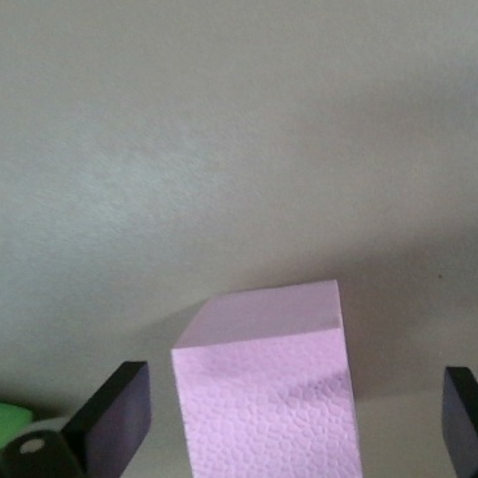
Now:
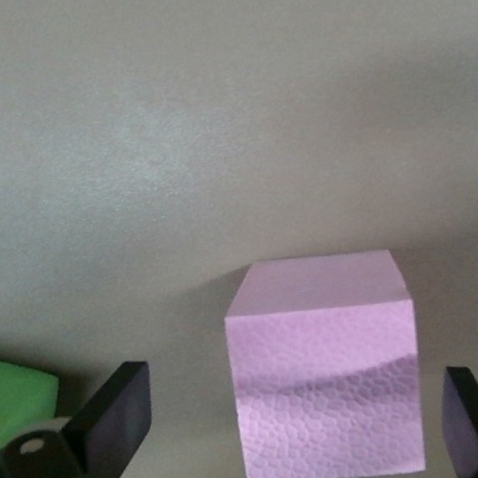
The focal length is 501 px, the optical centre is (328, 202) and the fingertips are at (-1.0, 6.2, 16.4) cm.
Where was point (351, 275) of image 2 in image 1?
[295, 305]
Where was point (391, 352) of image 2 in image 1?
[324, 377]
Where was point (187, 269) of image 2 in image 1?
[150, 305]
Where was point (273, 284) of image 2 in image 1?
[224, 316]
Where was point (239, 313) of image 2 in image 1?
[186, 345]
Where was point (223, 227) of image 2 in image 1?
[183, 264]
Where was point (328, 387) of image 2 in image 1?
[268, 412]
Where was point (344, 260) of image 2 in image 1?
[292, 292]
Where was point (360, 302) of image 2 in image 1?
[295, 331]
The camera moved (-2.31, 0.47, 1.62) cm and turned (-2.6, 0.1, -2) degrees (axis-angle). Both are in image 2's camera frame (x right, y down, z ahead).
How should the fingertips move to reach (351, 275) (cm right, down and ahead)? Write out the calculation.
Match in image 1: (295, 305)
Lens distortion: small
With the camera's turn undone = (295, 305) rotated by (2.6, -0.1, 2) degrees = (291, 280)
Parallax in x = 291 − 351 = -60 px
Pixels from centre = 291 − 328 = -37 px
Depth = (focal length × move right − pixels from centre × move ahead) ÷ parallax = (501 × (-2.31) − (-37) × 1.62) ÷ (-60) = (-1157.31 − (-59.94)) ÷ (-60) = -1097.37 ÷ (-60) = 18.3 cm
Right of the camera = (x − centre x) × depth ÷ focal length = (351 − 328) × 18.3 ÷ 501 = 0.8 cm
Down from the camera = (y − centre y) × depth ÷ focal length = (275 − 202) × 18.3 ÷ 501 = 2.7 cm
Offset = (right, down, depth) − fingertips = (0.8, 2.7, 18.3) − (-1.0, 6.2, 16.4) = (1.8, -3.5, 1.9) cm
Is that point where the fingertips would close? no
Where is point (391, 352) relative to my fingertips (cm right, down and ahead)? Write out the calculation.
Match in image 1: (324, 377)
Lens distortion: small
With the camera's turn undone = (324, 377) rotated by (2.6, -0.1, 2) degrees = (318, 352)
Parallax in x = 318 − 391 = -73 px
Pixels from centre = 318 − 328 = -10 px
Depth = (focal length × move right − pixels from centre × move ahead) ÷ parallax = (501 × (-2.31) − (-10) × 1.62) ÷ (-73) = (-1157.31 − (-16.2)) ÷ (-73) = -1141.11 ÷ (-73) = 15.6 cm
Right of the camera = (x − centre x) × depth ÷ focal length = (391 − 328) × 15.6 ÷ 501 = 2.0 cm
Down from the camera = (y − centre y) × depth ÷ focal length = (352 − 202) × 15.6 ÷ 501 = 4.7 cm
Offset = (right, down, depth) − fingertips = (2.0, 4.7, 15.6) − (-1.0, 6.2, 16.4) = (3.0, -1.5, -0.8) cm
Is that point where the fingertips would close? maybe
